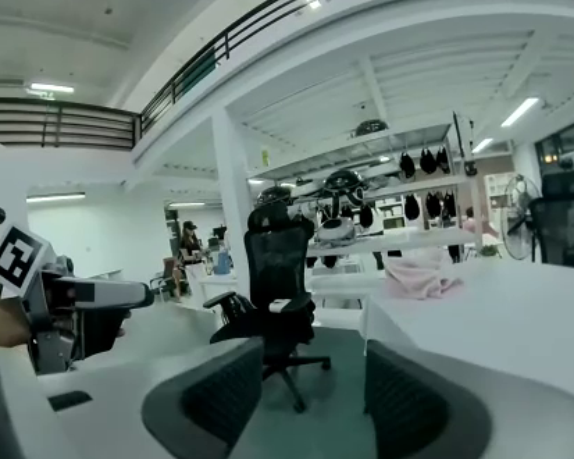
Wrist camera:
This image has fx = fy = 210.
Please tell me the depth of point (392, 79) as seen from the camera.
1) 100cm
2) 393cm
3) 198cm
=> 3
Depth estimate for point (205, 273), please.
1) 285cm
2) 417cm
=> 1
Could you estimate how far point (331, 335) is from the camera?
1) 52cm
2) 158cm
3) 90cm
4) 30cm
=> 2
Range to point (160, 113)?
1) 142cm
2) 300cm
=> 2
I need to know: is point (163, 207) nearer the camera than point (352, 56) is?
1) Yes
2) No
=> 2
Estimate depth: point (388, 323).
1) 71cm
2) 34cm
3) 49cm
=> 3
